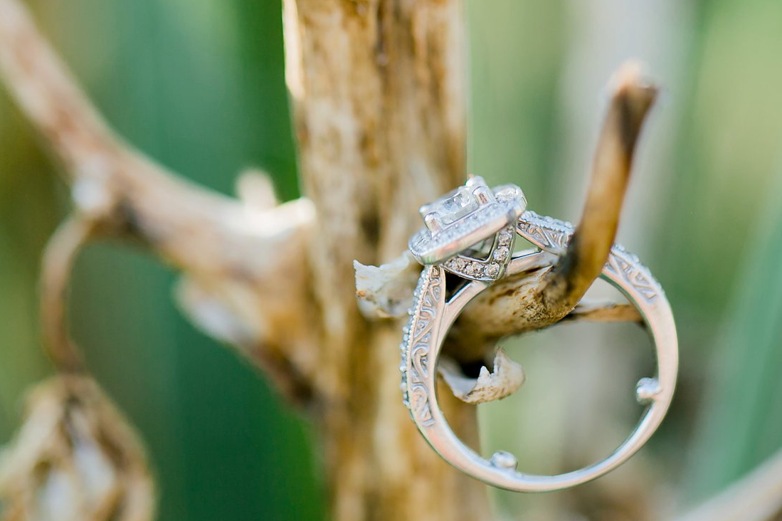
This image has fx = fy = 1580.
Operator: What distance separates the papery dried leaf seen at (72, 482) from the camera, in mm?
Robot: 133 mm.
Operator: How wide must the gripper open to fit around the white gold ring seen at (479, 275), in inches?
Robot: 0.9 in.
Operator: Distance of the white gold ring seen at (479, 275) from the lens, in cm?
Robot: 10.6 cm.
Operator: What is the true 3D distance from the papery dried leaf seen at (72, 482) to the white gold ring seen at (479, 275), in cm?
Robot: 4.7 cm.
